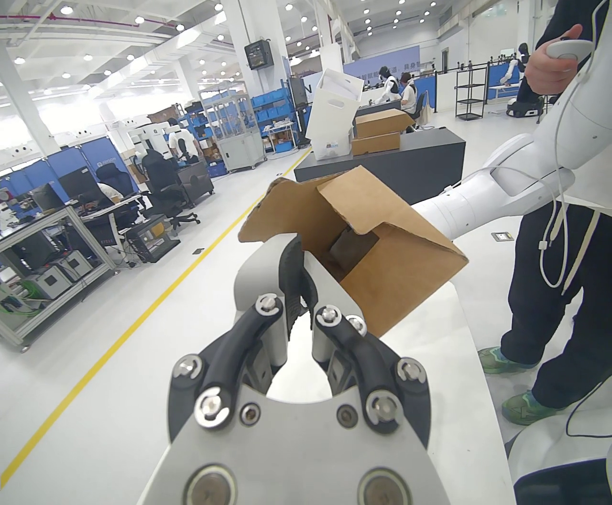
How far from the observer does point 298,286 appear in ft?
0.398

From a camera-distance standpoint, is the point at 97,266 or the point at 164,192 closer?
the point at 97,266

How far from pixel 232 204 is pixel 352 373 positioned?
3.947m

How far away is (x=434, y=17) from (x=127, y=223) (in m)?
8.343

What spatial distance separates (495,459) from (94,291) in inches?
132.90

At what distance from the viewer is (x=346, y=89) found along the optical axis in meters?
1.042

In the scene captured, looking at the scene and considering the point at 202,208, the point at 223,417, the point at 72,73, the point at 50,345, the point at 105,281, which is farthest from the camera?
the point at 72,73

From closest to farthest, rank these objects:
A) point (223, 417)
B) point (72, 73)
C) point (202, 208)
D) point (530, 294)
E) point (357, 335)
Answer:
point (223, 417), point (357, 335), point (530, 294), point (202, 208), point (72, 73)

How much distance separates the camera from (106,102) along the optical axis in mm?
5454

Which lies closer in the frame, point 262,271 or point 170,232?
point 262,271

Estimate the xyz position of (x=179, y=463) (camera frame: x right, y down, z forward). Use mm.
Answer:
(-27, 47, 48)

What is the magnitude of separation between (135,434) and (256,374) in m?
1.587

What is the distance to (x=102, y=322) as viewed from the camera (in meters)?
1.956

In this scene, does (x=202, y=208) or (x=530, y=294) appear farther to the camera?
(x=202, y=208)

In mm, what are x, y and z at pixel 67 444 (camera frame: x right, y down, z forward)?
(-1291, 1051, 1110)

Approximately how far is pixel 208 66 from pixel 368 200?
8.216 m

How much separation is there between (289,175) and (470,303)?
12.305 ft

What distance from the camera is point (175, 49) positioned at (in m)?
5.316

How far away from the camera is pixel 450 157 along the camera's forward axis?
2.968 feet

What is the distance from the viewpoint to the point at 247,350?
7.5 cm

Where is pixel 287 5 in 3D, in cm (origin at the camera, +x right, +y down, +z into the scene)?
(-27.5, -628.5, 531.7)

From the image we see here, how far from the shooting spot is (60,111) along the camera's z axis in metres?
4.808

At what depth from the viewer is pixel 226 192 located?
14.817 ft
